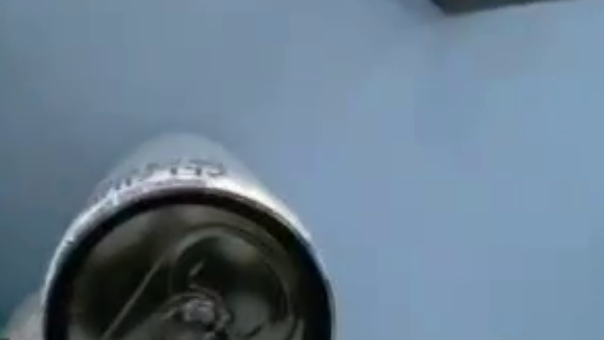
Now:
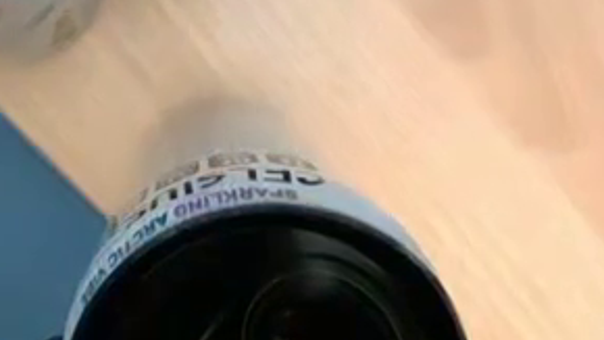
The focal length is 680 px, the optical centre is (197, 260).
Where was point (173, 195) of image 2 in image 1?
moved
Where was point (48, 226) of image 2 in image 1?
out of view
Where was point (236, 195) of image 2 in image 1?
moved
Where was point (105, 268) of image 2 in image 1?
moved
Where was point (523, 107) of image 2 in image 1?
out of view
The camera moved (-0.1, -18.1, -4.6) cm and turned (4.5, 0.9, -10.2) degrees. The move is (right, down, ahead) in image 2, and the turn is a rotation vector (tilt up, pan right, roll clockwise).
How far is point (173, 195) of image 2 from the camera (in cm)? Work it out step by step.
In image 1: it moved, so can't triangulate
Depth by eye ≈ 9.7 cm
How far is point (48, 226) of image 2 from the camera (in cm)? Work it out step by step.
In image 1: out of view, so can't triangulate
Depth by eye ≈ 28.5 cm
